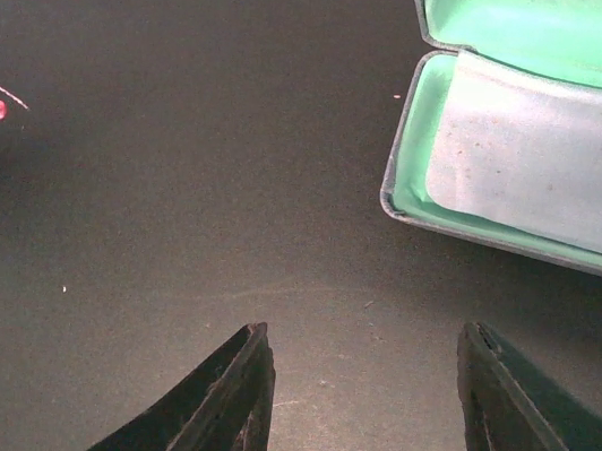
Fill the blank with right or left so the sentence is incorrect for the camera view: 'The gripper is not to the ___ of the lid at (x=600, y=3).'
1: left
2: right
Answer: 1
Which side of centre would the case at (x=557, y=139) appear on in a copy of this photo wrongly mirrored left-to-right twice, right or left?
1: left
2: right
Answer: 2
